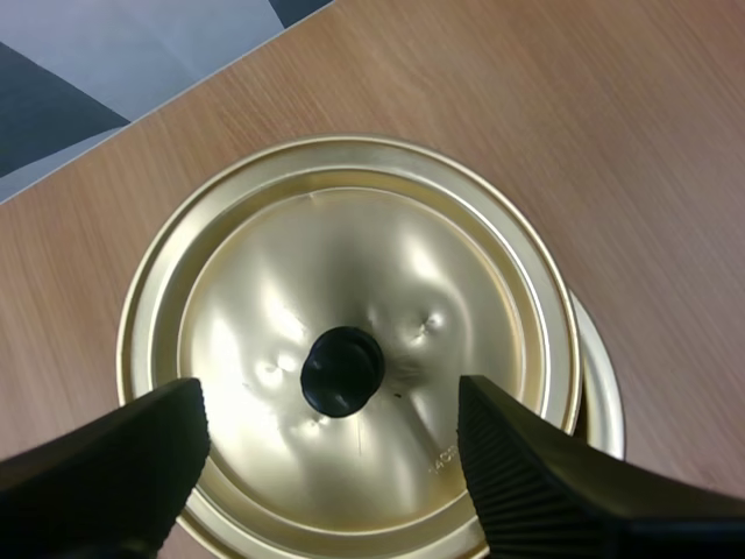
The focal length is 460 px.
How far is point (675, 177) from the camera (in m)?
0.231
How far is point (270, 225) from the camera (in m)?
0.181
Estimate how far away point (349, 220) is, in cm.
17.8
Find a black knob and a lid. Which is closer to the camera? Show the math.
Black knob: at (342, 367), depth: about 15.4 cm
Lid: at (334, 259), depth: about 17.9 cm
Compare the depths: 15.4 < 17.9
Answer: black knob
